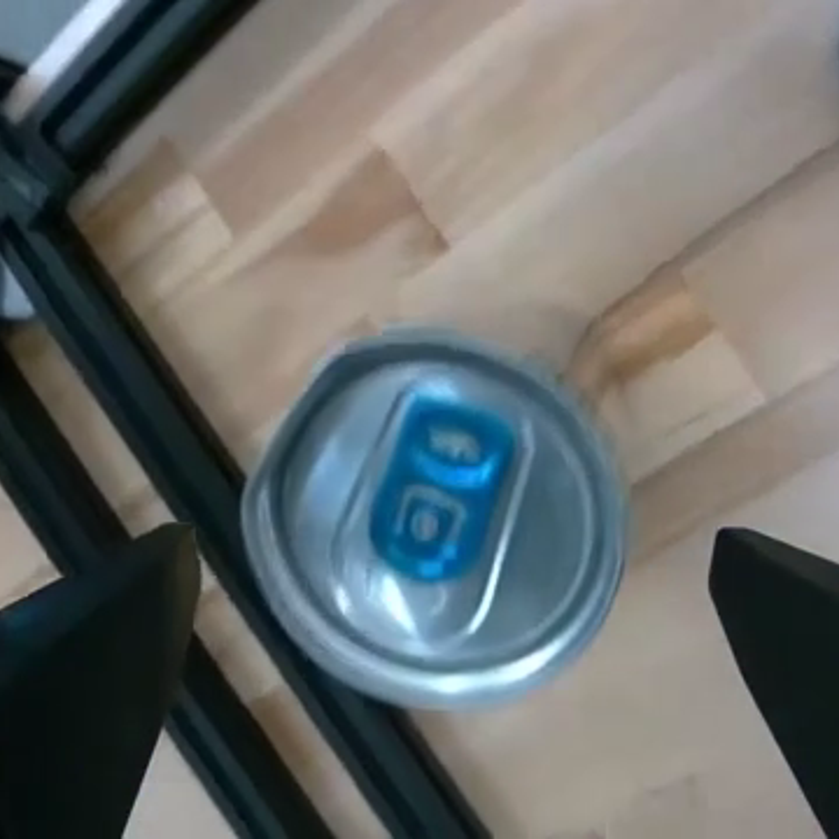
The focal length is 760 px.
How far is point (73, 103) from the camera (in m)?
0.235
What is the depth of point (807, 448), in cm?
20.6
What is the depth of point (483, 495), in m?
0.097
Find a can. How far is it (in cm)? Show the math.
Location: (436, 516)
Edge pixels: (273, 441), (608, 609)
Size in the image = √((608 - 273)² + (609 - 441)²) = 375 px
Actual size ≈ 5.0 cm
Distance from the camera = focal length × actual size / size in the image = 760 × 5.0 / 375 = 10.1 cm
